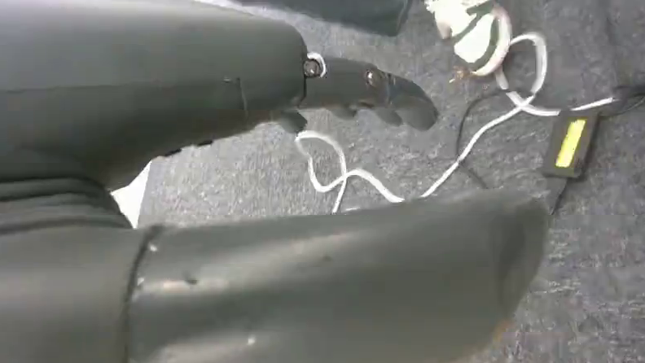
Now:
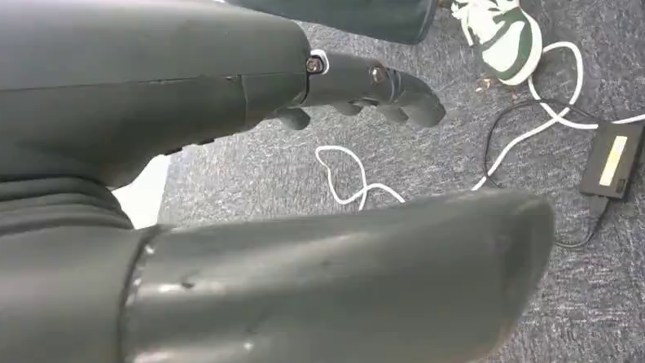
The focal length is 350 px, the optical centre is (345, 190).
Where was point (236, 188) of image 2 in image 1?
[219, 180]
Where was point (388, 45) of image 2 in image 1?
[368, 38]
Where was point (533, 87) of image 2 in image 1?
[501, 78]
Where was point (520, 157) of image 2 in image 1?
[489, 143]
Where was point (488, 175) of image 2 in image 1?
[460, 161]
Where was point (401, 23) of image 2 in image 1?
[378, 15]
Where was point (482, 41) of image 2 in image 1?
[454, 33]
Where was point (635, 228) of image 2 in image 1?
[590, 205]
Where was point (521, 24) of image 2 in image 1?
[491, 17]
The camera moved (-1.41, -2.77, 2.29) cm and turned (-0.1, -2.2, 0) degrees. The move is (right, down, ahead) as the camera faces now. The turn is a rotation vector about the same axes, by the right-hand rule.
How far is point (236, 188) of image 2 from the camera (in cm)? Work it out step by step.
In image 1: (219, 180)
Lens distortion: small
Without the rotation = (219, 180) rotated by (0.1, 2.2, 0) degrees = (234, 180)
Disparity in y = 180 - 188 = -8 px, too small to triangulate
Depth by eye: about 108.4 cm
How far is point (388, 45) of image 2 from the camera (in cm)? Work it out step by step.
In image 1: (368, 38)
Lens distortion: small
Without the rotation = (368, 38) rotated by (0.1, 2.2, 0) degrees = (382, 37)
Disparity in y = 37 - 45 = -8 px, too small to triangulate
Depth by eye: about 80.7 cm
